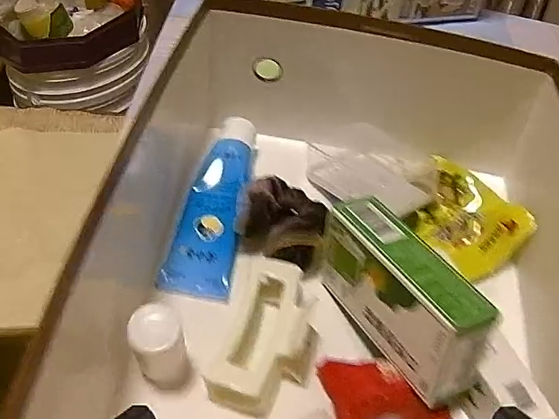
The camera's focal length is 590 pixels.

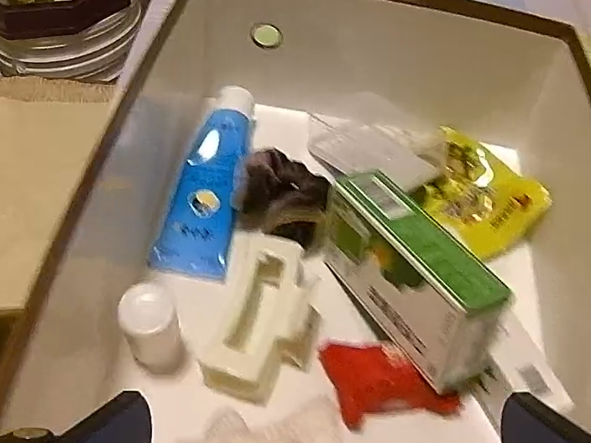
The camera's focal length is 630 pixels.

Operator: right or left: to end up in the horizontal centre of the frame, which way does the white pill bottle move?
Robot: Right.
